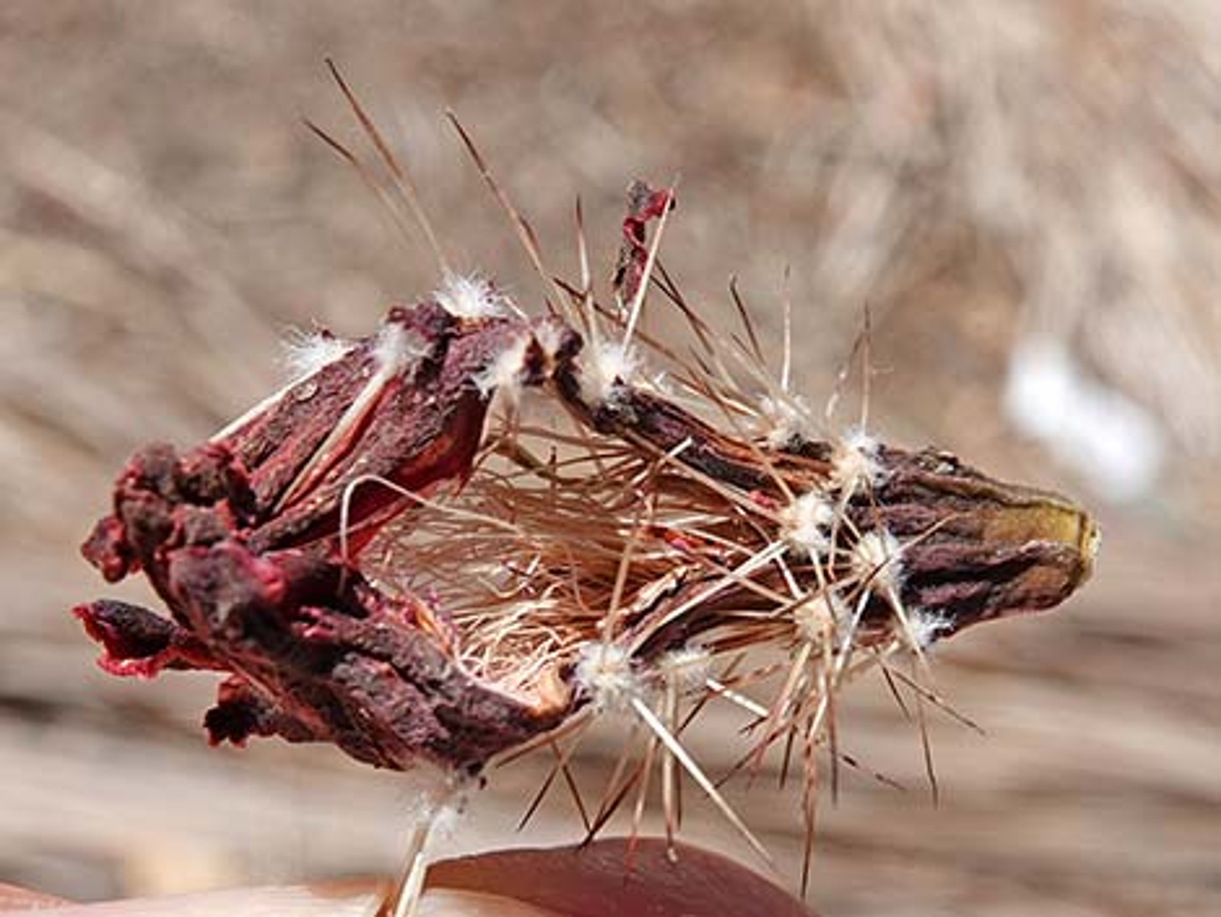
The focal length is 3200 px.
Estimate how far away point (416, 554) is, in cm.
15.0
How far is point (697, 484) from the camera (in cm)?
14.6
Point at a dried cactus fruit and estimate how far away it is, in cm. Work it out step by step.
Pixel: (552, 544)
Endpoints: (92, 552), (1089, 536)
Size in pixels = sqrt((1089 - 92)^2 + (552 - 536)^2) = 997 px
Actual size: about 4.5 cm
Depth = focal length * actual size / size in pixels = 3200 * 4.5 / 997 = 14.4 cm
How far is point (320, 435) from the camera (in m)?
0.138
